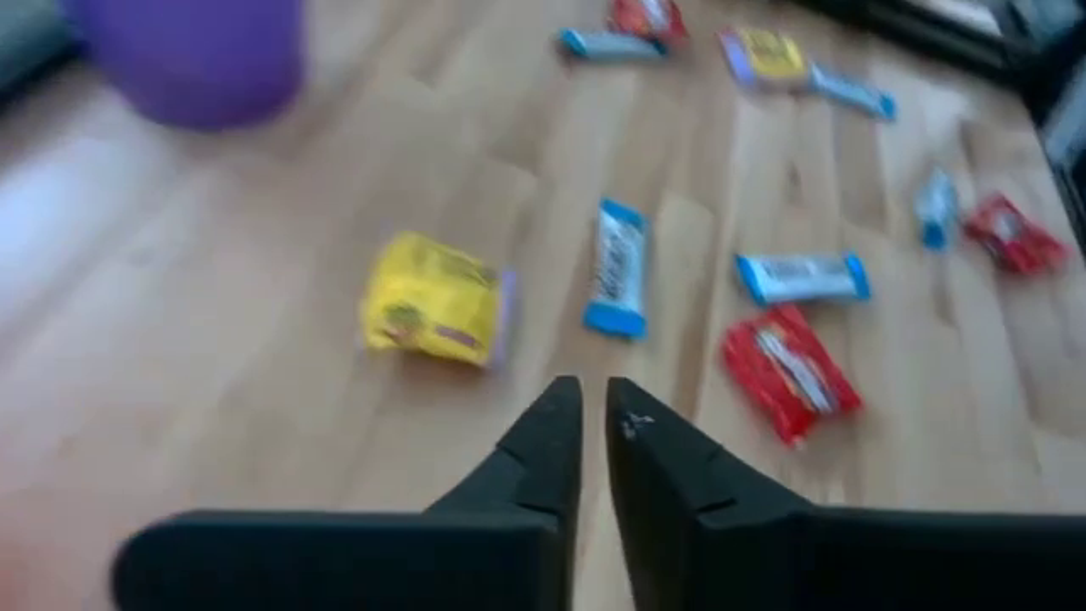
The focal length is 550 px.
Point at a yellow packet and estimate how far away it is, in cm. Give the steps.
Position in the image: (438, 296)
Endpoints: (369, 286), (508, 309)
Size in the image = √((508 − 369)² + (309 − 286)²) = 141 px
Real size ≈ 7.3 cm
Distance from the camera = focal length × real size / size in the image = 550 × 7.3 / 141 = 28.5 cm
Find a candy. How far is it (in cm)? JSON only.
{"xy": [616, 311], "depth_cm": 30.8}
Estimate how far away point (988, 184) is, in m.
0.485
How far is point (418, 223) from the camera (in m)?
0.321
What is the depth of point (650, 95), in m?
0.436
